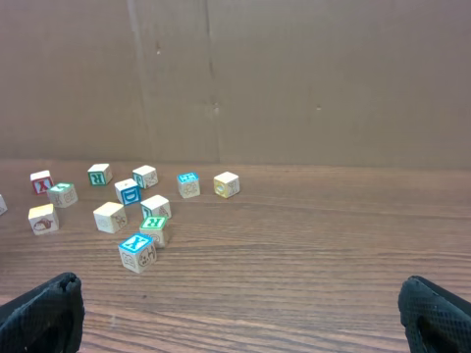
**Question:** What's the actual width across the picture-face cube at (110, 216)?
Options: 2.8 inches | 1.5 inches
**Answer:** 1.5 inches

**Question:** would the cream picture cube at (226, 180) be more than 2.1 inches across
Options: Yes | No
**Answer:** No

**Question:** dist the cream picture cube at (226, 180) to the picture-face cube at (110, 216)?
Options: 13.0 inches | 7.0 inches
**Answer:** 7.0 inches

